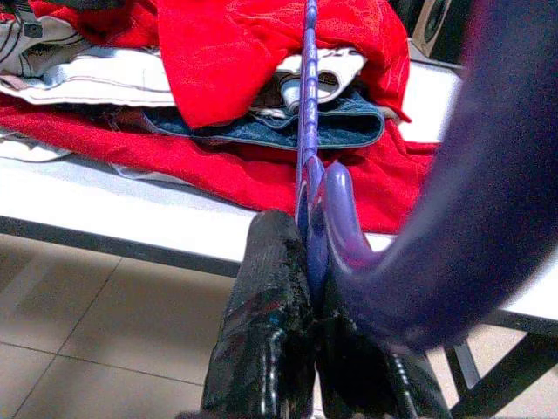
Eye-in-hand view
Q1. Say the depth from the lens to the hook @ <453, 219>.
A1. 0.043 m.

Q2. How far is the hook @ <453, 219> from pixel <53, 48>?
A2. 0.351 m.

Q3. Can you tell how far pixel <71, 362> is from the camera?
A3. 0.813 m.

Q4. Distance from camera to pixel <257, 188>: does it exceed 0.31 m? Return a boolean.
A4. False

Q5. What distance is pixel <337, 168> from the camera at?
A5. 0.075 m.

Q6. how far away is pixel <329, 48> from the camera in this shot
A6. 0.282 m.

